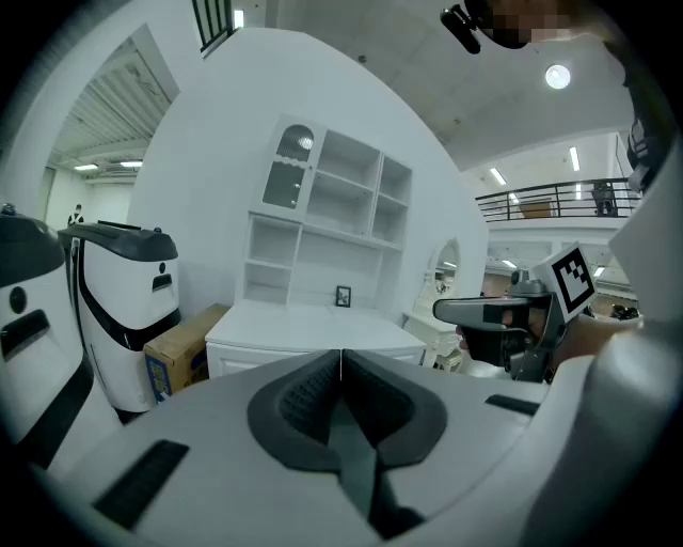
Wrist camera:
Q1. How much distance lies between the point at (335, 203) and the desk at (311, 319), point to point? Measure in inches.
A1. 35

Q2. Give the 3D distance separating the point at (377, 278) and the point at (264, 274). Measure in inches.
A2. 37

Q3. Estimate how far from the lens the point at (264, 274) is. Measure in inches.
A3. 43

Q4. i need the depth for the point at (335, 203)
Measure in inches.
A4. 48

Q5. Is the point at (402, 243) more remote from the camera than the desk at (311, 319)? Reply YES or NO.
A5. YES

